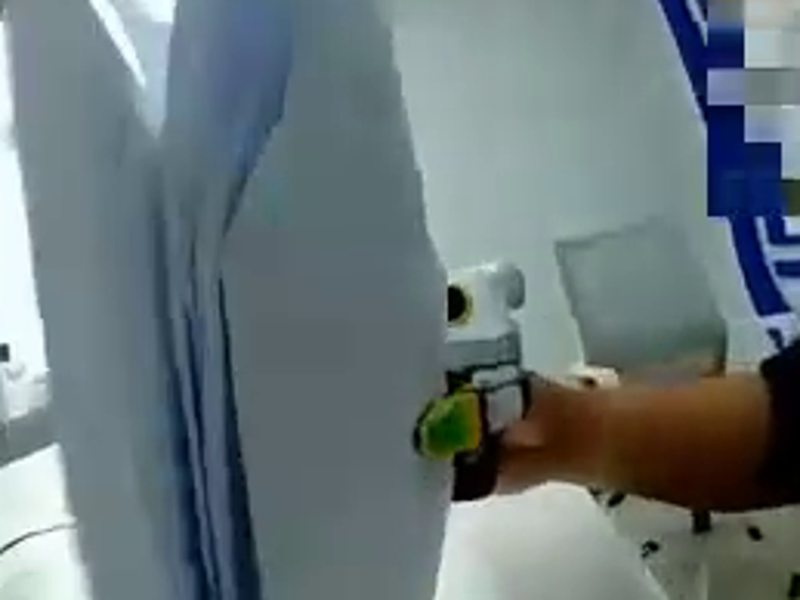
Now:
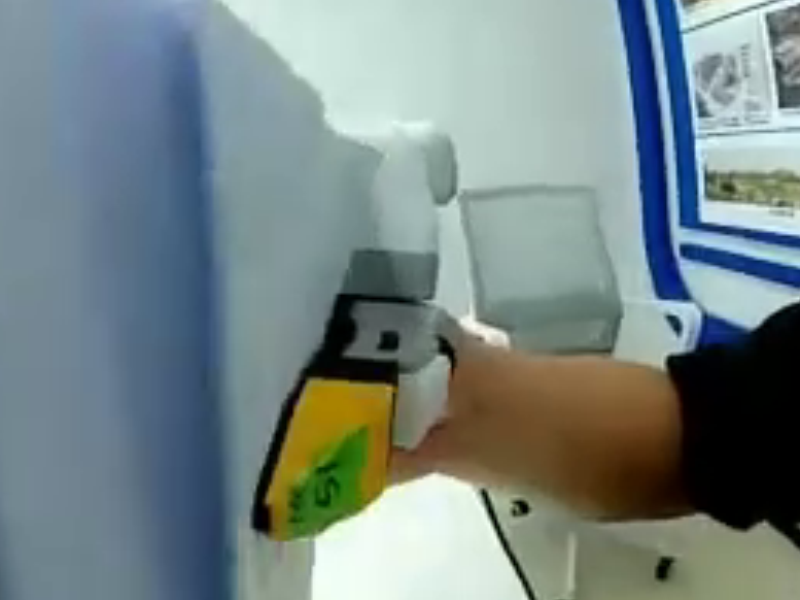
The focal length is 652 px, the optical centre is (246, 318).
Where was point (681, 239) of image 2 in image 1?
[773, 257]
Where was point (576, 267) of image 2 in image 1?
[678, 299]
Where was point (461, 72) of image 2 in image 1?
[542, 133]
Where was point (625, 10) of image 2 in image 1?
[683, 42]
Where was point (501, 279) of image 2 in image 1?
[607, 322]
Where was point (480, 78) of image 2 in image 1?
[560, 136]
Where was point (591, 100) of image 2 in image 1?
[668, 138]
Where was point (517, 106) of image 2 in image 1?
[599, 157]
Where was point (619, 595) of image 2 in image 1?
out of view
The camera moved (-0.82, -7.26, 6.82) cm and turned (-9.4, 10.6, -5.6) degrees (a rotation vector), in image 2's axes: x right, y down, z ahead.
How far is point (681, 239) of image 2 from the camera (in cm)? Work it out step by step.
Same point in image 1: (773, 257)
Lens distortion: too large to triangulate
Depth by eye ≈ 185.8 cm
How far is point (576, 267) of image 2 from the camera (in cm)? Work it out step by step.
Same point in image 1: (678, 299)
Lens distortion: too large to triangulate
Depth by eye ≈ 161.2 cm
